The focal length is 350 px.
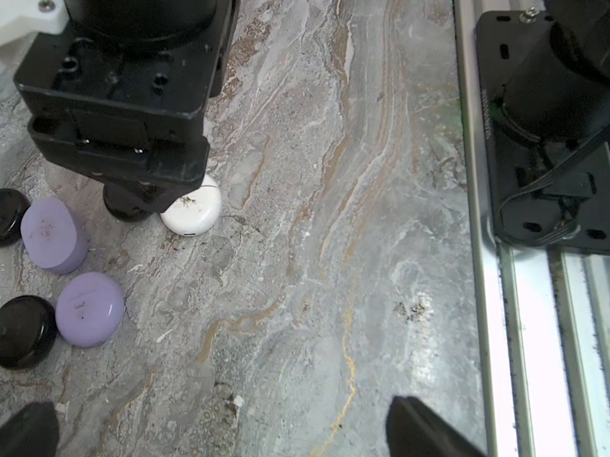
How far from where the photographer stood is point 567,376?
0.830 ft

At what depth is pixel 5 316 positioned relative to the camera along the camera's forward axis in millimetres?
211

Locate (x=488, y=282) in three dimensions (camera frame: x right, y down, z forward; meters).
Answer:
(0.114, 0.032, 0.268)

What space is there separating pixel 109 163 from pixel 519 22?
35.3 centimetres

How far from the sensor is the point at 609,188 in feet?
0.94

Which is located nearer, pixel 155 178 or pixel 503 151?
pixel 155 178

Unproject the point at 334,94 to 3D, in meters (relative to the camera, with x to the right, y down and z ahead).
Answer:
(0.022, -0.108, 0.313)

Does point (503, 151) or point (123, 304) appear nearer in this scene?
point (123, 304)

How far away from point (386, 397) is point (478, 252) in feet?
0.37

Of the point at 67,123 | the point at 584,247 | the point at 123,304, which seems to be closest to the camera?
the point at 67,123

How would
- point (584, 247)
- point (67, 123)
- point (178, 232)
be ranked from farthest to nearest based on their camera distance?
point (584, 247) → point (178, 232) → point (67, 123)

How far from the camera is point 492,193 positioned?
283 mm

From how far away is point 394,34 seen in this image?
0.34 meters

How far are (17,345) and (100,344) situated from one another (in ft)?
0.18

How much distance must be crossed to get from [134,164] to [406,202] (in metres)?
0.21

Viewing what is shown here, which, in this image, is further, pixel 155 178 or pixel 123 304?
pixel 123 304

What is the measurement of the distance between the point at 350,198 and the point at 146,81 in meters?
0.19

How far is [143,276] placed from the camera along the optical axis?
0.815 feet

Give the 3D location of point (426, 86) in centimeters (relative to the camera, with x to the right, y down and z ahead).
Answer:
(9.6, -11.2, 32.0)

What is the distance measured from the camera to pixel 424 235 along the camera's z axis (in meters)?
0.28

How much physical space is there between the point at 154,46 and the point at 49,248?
0.19 m

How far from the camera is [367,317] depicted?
253 millimetres

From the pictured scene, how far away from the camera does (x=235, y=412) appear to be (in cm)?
22.6
